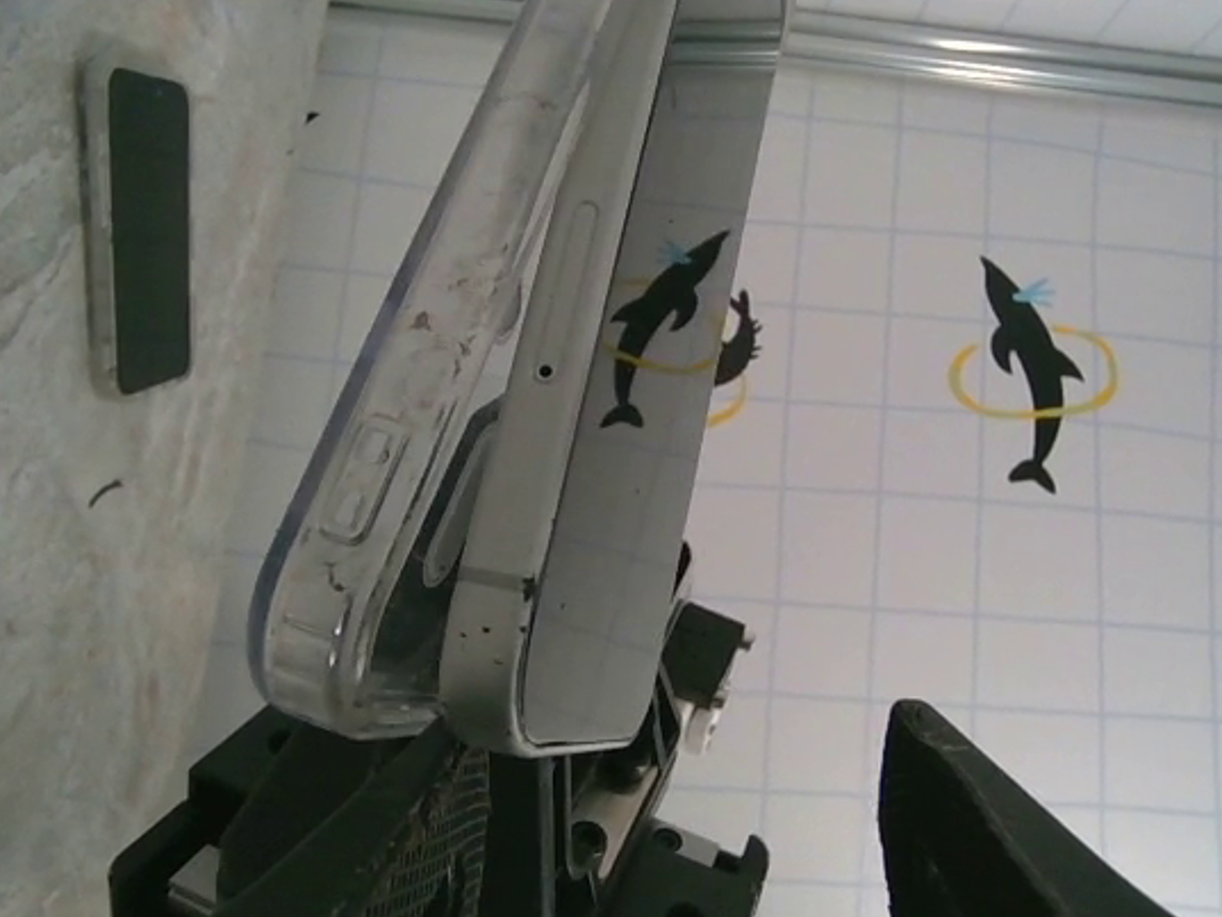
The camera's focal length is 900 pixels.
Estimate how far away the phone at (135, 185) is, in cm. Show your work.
Real span ≈ 15.7 cm
Opposite edges: (134, 53), (138, 392)
Span in the image = √((138 - 134)² + (392 - 53)²) = 339 px
Depth = focal length · real span / span in the image = 900 · 15.7 / 339 = 41.7 cm
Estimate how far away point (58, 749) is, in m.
0.403
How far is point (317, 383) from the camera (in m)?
0.655
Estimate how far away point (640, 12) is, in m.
0.100
